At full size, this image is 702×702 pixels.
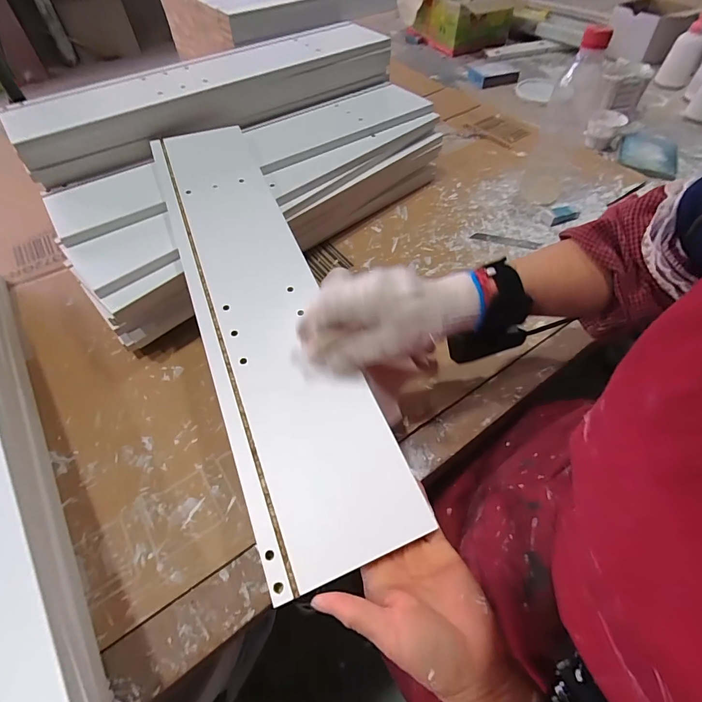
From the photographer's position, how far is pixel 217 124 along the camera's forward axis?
553 mm

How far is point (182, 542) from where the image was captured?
34.4 centimetres

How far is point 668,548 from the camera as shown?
0.13 meters

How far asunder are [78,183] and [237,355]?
36.1 cm

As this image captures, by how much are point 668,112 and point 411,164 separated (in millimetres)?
663

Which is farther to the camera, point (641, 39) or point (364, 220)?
point (641, 39)

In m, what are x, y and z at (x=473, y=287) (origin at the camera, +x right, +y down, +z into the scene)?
(0.099, -0.052, 0.316)

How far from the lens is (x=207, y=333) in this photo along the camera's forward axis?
14.17 inches

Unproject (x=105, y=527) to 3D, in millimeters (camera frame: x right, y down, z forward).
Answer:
(-223, 160, 352)

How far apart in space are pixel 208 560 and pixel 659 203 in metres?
0.46

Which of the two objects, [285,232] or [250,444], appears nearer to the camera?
[250,444]

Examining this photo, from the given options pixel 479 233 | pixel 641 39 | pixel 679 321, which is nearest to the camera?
pixel 679 321

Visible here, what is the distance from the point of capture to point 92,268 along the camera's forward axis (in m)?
0.42

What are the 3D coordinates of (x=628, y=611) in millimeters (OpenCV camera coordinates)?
(100, 94, 140)

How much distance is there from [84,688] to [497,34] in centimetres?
144.0

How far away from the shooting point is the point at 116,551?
0.34m

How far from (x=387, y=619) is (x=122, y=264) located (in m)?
0.42

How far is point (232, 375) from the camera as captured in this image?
335 millimetres

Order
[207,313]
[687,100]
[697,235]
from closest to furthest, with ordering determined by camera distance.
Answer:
1. [697,235]
2. [207,313]
3. [687,100]

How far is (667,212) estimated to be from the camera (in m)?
0.28

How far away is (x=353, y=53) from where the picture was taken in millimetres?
607

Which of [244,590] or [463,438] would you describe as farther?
[463,438]

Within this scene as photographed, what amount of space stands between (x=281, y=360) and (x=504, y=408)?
0.24 meters
